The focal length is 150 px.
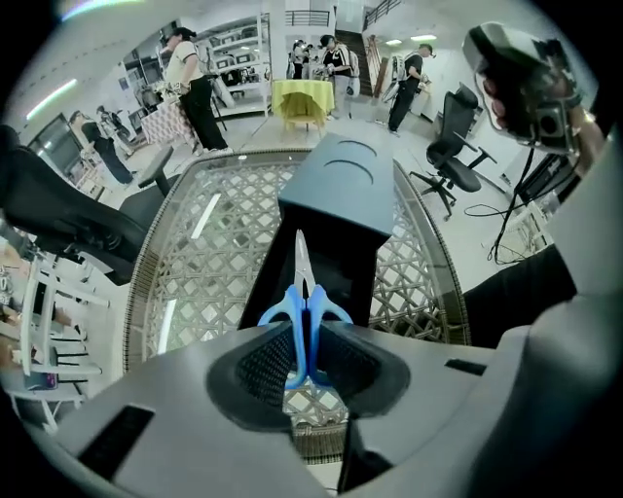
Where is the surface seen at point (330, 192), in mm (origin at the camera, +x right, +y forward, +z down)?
(31, 184, -74)

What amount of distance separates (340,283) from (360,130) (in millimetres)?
2712

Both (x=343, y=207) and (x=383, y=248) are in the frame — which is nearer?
(x=343, y=207)

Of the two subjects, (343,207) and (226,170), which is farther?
(226,170)

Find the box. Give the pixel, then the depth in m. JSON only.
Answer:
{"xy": [342, 185], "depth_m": 0.192}

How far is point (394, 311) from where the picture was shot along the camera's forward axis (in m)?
0.194

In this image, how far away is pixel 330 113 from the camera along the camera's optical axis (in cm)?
201.8

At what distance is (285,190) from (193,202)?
0.244m

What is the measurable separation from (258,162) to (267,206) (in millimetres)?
159

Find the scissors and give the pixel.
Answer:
[300, 291]

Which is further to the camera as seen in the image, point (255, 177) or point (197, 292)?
point (255, 177)

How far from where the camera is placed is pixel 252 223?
254 mm

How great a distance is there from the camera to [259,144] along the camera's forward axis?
5.194 feet

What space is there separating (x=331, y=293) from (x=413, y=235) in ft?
0.668

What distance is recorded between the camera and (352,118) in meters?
2.177

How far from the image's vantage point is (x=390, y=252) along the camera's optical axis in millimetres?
235

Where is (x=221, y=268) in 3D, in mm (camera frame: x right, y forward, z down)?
(-137, 215, 33)

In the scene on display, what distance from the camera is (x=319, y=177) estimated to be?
196 mm

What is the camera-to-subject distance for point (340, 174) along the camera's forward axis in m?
0.203
